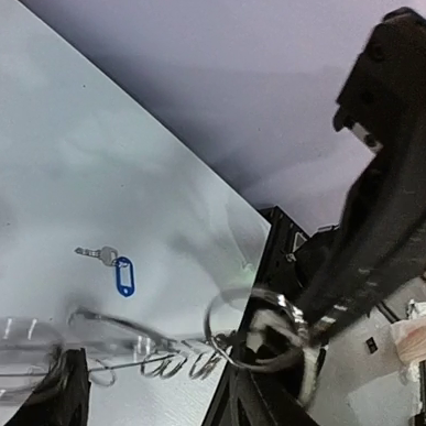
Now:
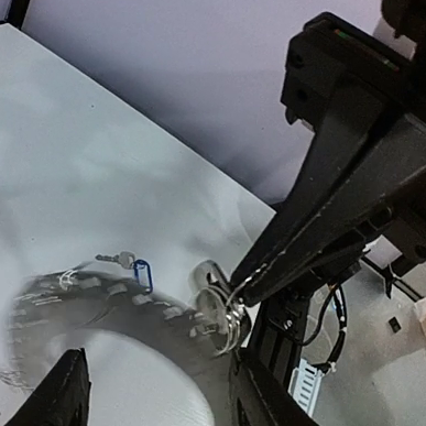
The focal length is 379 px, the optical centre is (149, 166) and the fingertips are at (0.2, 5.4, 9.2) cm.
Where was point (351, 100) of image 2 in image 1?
out of view
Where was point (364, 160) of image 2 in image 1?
out of view
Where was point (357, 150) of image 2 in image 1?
out of view
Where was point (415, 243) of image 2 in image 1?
out of view
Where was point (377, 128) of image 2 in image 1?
out of view
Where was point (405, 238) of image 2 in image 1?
out of view
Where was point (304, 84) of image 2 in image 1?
[378, 82]
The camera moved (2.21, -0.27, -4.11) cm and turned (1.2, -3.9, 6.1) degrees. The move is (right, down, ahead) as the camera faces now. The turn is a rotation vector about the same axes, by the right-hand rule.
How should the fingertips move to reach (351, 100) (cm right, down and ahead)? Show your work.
Same point in image 1: out of view, so can't triangulate
Depth by eye ≈ 10.9 cm
Right of the camera ≈ 6.5 cm
Down from the camera ≈ -2.1 cm
Offset = (right, down, depth) - fingertips = (6.5, -2.1, 10.9) - (0.2, 5.4, 9.2) = (6.3, -7.5, 1.7) cm
Would closing now pinch that exact spot? no
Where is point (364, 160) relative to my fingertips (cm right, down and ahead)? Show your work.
Same point in image 1: out of view, so can't triangulate
Depth by eye ≈ 10.1 cm
Right of the camera ≈ 6.5 cm
Down from the camera ≈ -0.2 cm
Offset = (right, down, depth) - fingertips = (6.5, -0.2, 10.1) - (0.2, 5.4, 9.2) = (6.3, -5.6, 0.9) cm
Would closing now pinch that exact spot? no
